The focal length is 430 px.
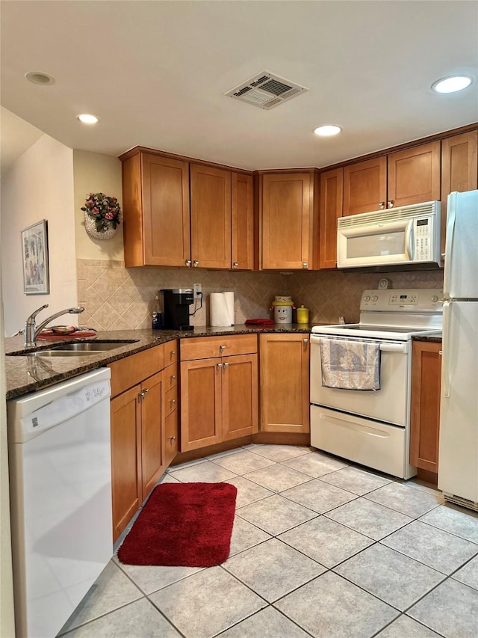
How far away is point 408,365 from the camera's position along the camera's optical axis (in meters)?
2.68

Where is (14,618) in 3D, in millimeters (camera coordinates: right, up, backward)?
(-606, -806, -1168)

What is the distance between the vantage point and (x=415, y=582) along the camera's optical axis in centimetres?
176

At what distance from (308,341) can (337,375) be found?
1.39 ft

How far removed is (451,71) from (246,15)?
1.06 meters

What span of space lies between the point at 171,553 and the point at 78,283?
1.93 metres

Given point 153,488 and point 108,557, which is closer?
point 108,557

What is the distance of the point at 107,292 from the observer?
3.22m

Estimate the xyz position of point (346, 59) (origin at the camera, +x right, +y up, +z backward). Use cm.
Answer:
(48, 117, -195)

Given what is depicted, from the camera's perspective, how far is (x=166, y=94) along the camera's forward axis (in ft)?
7.42

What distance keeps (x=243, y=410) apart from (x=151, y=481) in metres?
1.03

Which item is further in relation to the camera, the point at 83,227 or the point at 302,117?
the point at 83,227

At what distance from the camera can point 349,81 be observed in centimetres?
214

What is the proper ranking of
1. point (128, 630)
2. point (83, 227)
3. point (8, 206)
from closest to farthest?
point (128, 630) < point (83, 227) < point (8, 206)

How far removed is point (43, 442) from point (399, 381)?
2124mm

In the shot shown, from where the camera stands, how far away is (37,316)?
11.9 ft

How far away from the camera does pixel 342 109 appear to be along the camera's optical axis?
2.47 metres

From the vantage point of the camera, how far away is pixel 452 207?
2.37m

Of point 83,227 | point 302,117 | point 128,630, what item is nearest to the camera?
point 128,630

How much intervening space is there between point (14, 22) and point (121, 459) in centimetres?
183

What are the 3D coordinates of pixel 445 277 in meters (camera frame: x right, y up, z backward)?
(1.14, 0.23, -2.38)

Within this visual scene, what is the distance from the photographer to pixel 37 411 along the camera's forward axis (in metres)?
1.23

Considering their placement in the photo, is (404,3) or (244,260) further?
(244,260)
